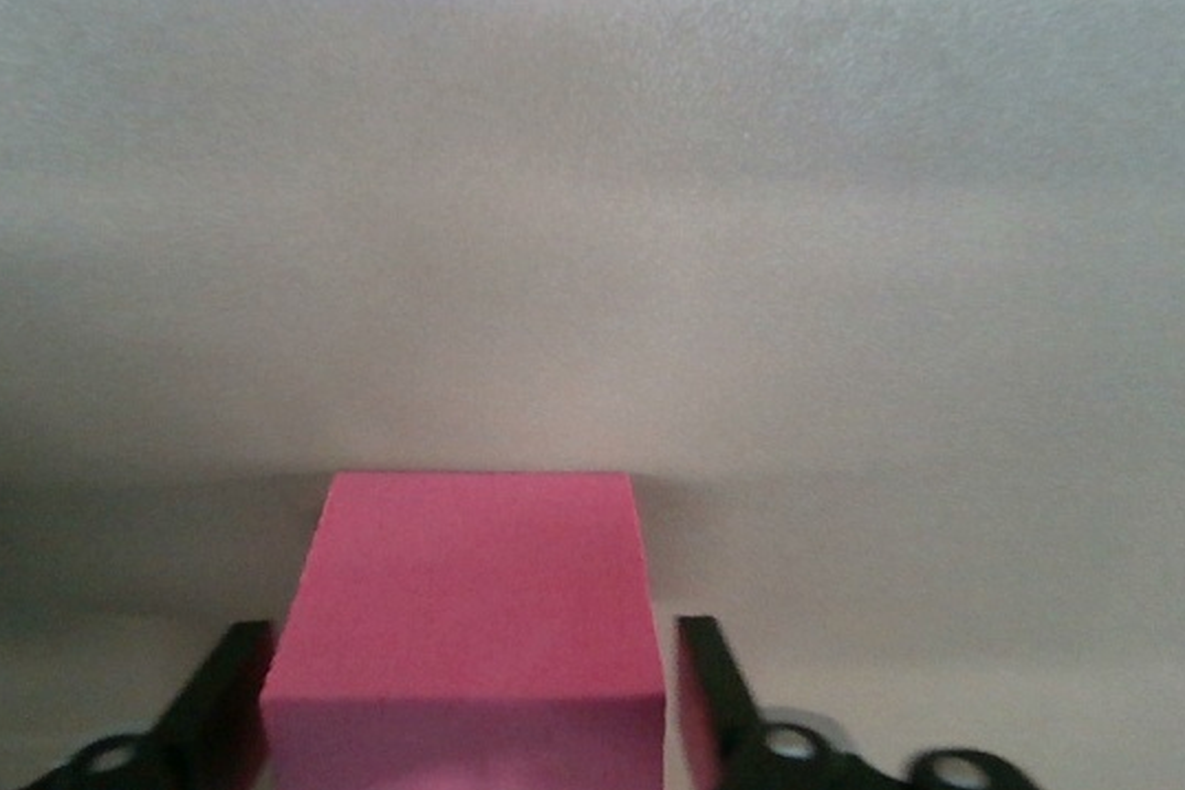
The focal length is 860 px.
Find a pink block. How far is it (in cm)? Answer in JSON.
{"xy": [463, 703], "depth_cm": 11.6}
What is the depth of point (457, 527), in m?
0.15
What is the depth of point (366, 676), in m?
0.12
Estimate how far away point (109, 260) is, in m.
0.15
